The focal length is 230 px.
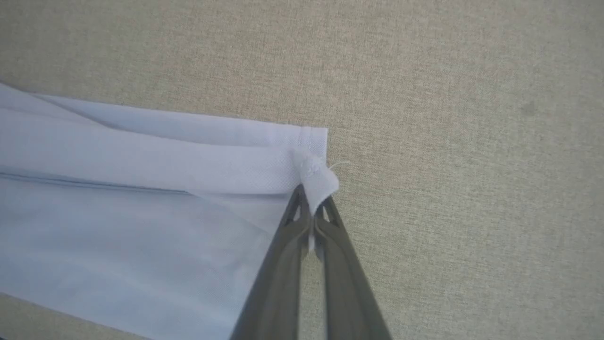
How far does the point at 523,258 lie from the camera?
151 millimetres

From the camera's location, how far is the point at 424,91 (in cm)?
15.7

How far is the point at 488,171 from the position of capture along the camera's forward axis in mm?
152

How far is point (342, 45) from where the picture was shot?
0.163 metres

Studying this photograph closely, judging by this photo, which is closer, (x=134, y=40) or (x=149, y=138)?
(x=149, y=138)

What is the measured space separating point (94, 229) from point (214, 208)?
0.267ft

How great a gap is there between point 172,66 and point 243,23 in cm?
6.0

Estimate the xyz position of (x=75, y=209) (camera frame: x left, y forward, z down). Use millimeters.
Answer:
(149, 146, 26)

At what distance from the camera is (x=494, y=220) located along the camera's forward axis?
150mm

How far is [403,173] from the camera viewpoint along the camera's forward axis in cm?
15.2

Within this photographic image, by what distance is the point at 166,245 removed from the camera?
144 mm

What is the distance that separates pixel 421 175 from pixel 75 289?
0.787ft

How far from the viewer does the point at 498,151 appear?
6.01 inches

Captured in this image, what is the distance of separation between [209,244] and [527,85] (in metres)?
0.241

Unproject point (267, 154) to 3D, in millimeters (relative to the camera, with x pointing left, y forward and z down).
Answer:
(20, 136, -9)

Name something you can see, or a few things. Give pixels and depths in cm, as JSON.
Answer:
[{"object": "stitched hem", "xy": [312, 137], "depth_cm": 15.5}]

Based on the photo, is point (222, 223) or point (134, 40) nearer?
point (222, 223)
